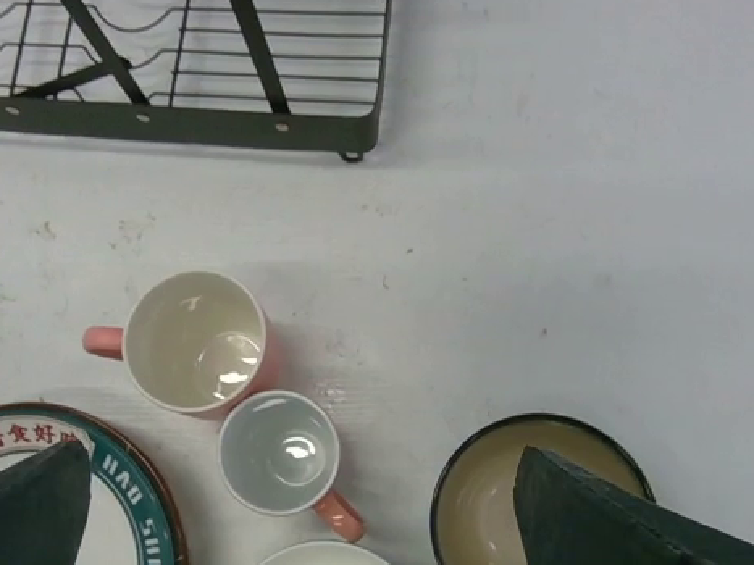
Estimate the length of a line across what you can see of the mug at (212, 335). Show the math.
Real span ≈ 8.4 cm
Edge pixels: (135, 385), (259, 306)
Span in pixels = √((259 - 135)² + (385 - 306)²) = 147 px
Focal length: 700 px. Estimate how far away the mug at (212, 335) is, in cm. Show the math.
Depth = focal length · real span / span in pixels = 700 · 8.4 / 147 = 40.0 cm
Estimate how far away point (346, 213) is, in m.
0.501
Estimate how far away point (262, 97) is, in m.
0.520
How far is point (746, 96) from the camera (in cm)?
48.5
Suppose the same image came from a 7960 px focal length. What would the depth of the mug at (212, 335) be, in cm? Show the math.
Depth = focal length · real span / span in pixels = 7960 · 8.4 / 147 = 454.9 cm
